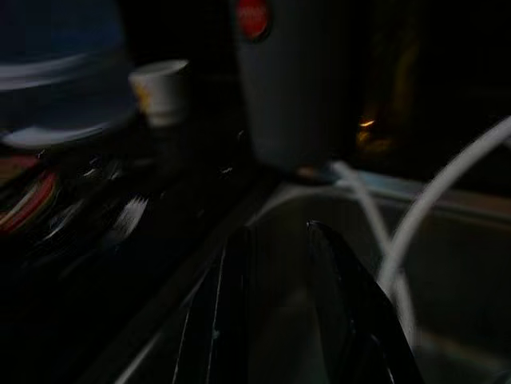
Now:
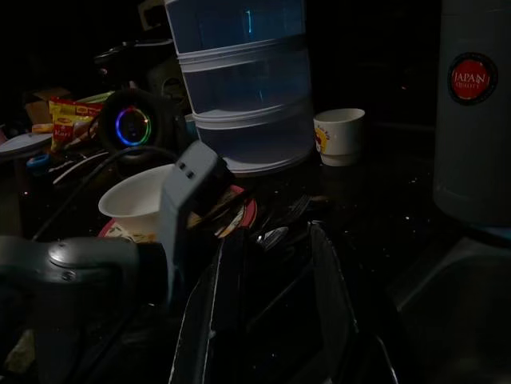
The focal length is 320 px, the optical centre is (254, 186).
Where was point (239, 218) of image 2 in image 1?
[27, 198]
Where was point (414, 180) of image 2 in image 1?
[240, 133]
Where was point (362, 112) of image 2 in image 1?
[186, 62]
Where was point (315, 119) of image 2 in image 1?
[133, 73]
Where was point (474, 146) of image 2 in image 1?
[270, 87]
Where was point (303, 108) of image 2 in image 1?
[116, 61]
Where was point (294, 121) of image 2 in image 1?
[106, 76]
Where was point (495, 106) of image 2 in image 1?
[279, 43]
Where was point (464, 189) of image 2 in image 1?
[271, 134]
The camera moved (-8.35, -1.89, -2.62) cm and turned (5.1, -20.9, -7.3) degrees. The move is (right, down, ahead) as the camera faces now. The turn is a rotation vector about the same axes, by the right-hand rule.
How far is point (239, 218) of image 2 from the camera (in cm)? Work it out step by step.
In image 1: (27, 198)
Lens distortion: small
With the camera's turn undone = (27, 198) rotated by (-5.1, 20.9, 7.3) degrees = (169, 205)
Shift in x = 169 - 239 = -70 px
Pixels from centre = 169 - 254 = -85 px
Depth = (focal length * move right - pixels from centre * move ahead) / shift = (320 * (-8.35) - (-85) * (-2.62)) / (-70) = (-2672 - 222.7) / (-70) = -2894.7 / (-70) = 41.4 cm
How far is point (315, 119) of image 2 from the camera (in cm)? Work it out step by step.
In image 1: (133, 73)
Lens distortion: small
With the camera's turn undone = (133, 73) rotated by (-5.1, 20.9, 7.3) degrees = (268, 104)
Shift in x = 268 - 315 = -47 px
Pixels from centre = 268 - 254 = 14 px
Depth = (focal length * move right - pixels from centre * move ahead) / shift = (320 * (-8.35) - 14 * (-2.62)) / (-47) = (-2672 - (-36.68)) / (-47) = -2635.32 / (-47) = 56.1 cm
